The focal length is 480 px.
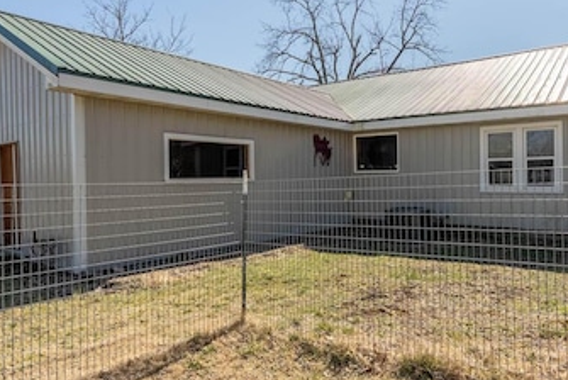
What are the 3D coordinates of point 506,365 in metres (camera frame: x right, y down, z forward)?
(1.61, 1.27, 3.28)

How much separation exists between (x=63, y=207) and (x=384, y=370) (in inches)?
254

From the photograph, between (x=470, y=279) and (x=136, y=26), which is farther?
(x=136, y=26)

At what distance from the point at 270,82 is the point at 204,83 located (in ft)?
14.5

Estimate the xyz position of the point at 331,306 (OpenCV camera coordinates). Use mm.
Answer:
(548, 1266, 5203)

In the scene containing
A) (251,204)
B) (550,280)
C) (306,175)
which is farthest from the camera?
(306,175)

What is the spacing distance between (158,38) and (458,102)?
2287cm

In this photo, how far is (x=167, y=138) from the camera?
28.6ft

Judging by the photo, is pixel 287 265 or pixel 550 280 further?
pixel 287 265

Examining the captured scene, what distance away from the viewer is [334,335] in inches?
166

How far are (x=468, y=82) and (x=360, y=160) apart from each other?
3.61 metres

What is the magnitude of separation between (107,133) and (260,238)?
3.30 metres

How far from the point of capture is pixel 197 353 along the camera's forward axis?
4040mm

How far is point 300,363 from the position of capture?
3.70 metres

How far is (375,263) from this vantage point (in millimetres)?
6727

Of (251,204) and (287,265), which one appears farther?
(251,204)

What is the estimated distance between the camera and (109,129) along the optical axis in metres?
8.09

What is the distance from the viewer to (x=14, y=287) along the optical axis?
21.5ft

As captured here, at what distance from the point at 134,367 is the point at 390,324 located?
222 cm

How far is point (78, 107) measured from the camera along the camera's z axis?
775cm

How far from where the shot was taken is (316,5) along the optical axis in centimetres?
2954

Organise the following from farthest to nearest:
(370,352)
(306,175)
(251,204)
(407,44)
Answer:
(407,44) → (306,175) → (251,204) → (370,352)

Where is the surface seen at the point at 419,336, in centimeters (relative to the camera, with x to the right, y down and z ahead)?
(118, 126, 400)
